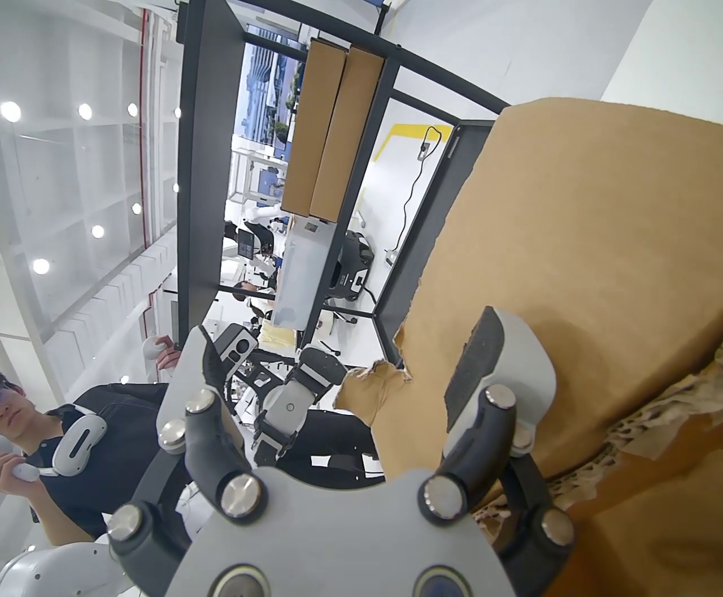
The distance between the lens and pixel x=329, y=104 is 46.1 centimetres.
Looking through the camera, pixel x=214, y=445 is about 6.7 centimetres away.
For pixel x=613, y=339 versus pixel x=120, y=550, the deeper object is pixel x=613, y=339.
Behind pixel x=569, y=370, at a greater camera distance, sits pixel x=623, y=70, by 13.4 centimetres.
